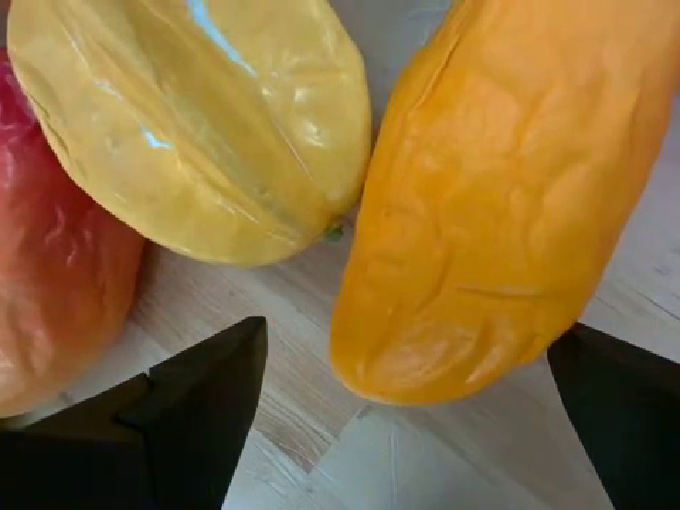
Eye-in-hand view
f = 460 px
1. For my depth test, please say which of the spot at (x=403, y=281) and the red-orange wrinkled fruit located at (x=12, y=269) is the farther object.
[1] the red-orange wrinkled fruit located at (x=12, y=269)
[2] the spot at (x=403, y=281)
[1] the red-orange wrinkled fruit located at (x=12, y=269)
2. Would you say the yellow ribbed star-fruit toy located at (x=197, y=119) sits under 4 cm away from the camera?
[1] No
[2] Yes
[1] No
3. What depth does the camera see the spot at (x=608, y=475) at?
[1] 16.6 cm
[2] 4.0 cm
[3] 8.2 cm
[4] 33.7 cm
[3] 8.2 cm
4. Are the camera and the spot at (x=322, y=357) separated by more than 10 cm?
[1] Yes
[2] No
[1] Yes
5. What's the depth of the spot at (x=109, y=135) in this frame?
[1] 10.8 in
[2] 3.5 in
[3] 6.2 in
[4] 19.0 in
[2] 3.5 in
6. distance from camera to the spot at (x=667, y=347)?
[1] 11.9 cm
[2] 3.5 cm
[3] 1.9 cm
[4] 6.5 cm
[1] 11.9 cm
